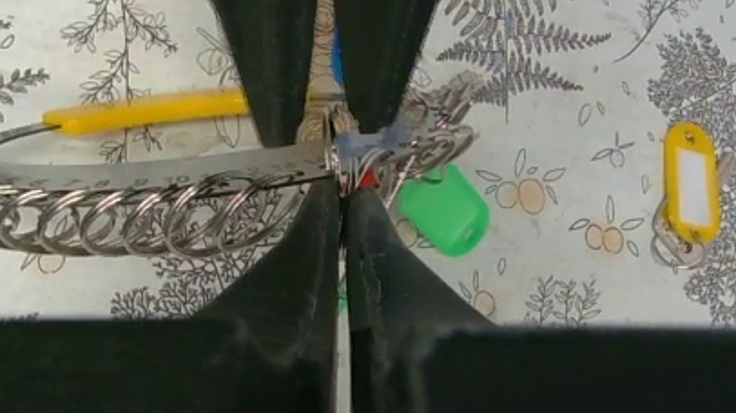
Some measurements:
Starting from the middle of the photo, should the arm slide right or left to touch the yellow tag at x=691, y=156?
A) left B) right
B
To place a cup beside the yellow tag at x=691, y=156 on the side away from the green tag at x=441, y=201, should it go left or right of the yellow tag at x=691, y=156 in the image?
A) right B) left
A
